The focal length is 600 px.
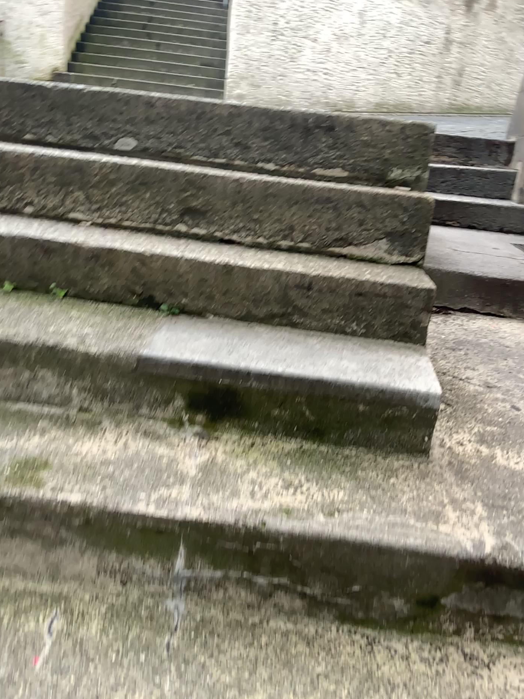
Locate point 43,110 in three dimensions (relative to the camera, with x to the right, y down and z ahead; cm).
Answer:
(-68, -74, 187)

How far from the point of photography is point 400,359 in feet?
4.23

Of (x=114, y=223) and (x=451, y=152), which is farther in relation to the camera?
(x=451, y=152)

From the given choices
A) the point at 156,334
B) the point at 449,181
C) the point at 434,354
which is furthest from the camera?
the point at 449,181

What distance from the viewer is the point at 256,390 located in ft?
3.98

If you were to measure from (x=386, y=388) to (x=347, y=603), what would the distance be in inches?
15.8

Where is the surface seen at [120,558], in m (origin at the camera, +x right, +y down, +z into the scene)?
(-0.24, 0.35, 1.03)

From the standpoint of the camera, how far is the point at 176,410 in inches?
48.7

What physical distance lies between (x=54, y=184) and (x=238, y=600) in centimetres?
123

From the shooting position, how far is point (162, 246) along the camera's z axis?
1497 millimetres

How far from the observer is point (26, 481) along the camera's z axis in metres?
1.04

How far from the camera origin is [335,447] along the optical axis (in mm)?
1220

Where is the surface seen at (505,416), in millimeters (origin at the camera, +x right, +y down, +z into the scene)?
(588, 161, 1454)

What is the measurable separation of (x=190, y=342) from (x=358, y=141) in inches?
34.5

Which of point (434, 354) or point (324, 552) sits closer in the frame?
point (324, 552)

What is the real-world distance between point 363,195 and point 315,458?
30.5 inches

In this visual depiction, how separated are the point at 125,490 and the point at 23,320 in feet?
1.65

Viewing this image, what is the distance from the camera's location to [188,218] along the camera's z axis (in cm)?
165

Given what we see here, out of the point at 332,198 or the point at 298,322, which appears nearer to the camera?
the point at 298,322

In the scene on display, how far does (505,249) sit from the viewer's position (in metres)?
2.71

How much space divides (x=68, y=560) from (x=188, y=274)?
0.69 metres

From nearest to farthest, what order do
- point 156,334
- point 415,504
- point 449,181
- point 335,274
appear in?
1. point 415,504
2. point 156,334
3. point 335,274
4. point 449,181

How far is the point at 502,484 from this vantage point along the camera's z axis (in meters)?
1.17
